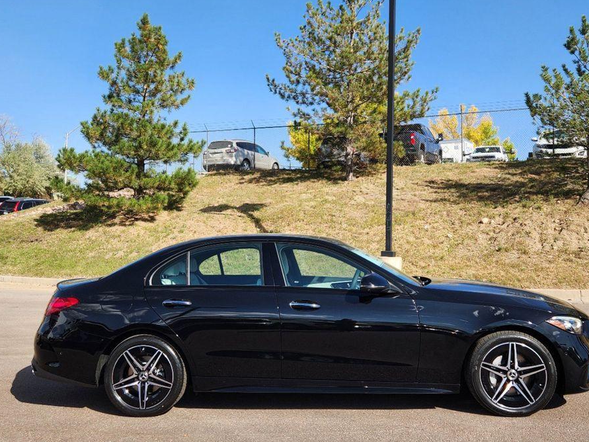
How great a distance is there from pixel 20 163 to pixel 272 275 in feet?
177

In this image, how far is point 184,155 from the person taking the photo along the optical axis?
19529 mm

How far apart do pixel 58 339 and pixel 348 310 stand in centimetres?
244

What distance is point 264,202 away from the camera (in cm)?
2089

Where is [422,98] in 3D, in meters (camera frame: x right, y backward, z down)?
(4.98, -21.09, -4.79)

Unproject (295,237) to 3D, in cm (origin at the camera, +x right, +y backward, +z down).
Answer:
(1, -485, 15)

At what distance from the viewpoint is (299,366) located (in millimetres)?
4382

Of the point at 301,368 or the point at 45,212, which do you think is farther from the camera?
the point at 45,212

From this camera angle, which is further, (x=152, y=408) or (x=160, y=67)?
(x=160, y=67)

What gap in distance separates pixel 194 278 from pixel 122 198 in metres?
15.1

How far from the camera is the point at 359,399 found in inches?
191

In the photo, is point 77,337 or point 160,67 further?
point 160,67

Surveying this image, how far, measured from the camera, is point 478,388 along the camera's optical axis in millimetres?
4284

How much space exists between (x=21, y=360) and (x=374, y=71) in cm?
1765

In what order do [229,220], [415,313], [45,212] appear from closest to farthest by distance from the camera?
[415,313]
[229,220]
[45,212]

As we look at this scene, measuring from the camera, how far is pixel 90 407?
4.71 meters

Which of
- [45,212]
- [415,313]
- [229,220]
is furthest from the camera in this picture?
[45,212]

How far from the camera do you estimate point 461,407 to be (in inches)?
179

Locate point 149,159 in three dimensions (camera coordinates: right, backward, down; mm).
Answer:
(-5200, -19416, -2187)

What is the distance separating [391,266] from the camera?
497 centimetres

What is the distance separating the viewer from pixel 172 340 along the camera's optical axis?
4449 millimetres

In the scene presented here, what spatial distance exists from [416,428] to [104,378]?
256 centimetres

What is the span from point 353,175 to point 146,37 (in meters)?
9.81
